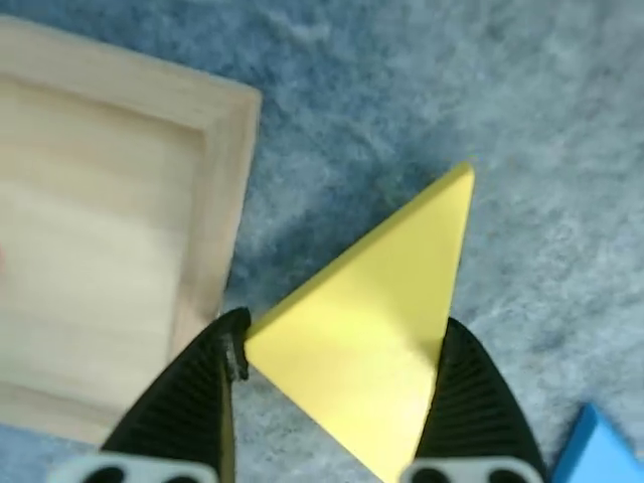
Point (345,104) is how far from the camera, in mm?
99 mm
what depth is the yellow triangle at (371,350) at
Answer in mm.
108 mm
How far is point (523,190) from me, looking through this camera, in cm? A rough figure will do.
11 cm
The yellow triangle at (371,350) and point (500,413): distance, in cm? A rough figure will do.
3 cm
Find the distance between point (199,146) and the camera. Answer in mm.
103 mm
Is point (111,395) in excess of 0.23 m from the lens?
No
